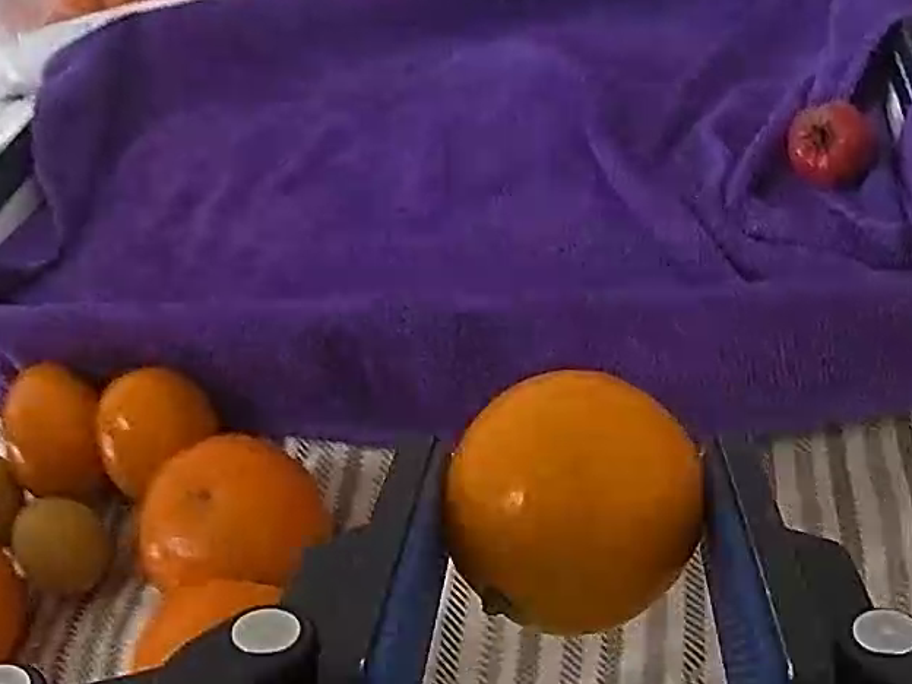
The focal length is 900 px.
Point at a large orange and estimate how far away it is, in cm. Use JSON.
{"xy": [570, 487], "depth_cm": 10.1}
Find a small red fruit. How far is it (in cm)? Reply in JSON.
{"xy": [830, 143], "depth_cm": 23.2}
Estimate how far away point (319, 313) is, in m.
0.194
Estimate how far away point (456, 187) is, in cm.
27.8
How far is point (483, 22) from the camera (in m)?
0.352
